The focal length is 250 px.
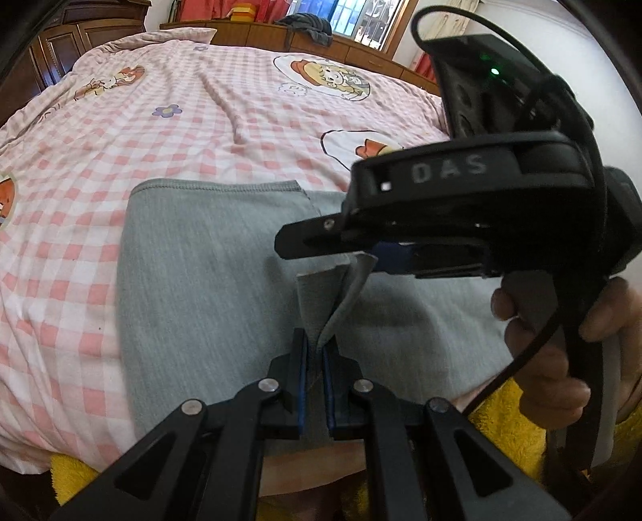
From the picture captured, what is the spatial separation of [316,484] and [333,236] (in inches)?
6.33

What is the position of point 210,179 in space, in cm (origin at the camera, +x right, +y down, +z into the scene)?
(-10.0, -7.6, 20.1)

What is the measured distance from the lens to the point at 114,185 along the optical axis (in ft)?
0.547

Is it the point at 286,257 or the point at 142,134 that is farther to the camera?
the point at 142,134

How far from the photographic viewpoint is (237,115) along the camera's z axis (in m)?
0.342

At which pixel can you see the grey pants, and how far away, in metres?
(208,281), 0.117 metres

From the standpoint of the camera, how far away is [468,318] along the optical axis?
195 millimetres

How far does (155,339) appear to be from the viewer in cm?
9.2

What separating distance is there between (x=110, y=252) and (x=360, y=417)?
0.180 meters

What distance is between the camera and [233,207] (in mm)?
150

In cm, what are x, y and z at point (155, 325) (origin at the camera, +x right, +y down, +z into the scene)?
(-7.8, 3.0, 9.5)

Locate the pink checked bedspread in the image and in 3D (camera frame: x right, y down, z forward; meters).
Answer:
(160, 132), at (-0.213, -0.178, 0.247)

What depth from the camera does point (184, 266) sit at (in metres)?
0.115

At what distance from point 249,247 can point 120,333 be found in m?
0.093

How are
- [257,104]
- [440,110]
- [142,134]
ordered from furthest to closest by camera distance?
[440,110] → [257,104] → [142,134]

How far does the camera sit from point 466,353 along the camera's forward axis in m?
0.172

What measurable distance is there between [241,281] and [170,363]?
0.057 metres

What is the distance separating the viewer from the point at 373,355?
14.5cm

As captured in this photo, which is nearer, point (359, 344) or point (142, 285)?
point (142, 285)
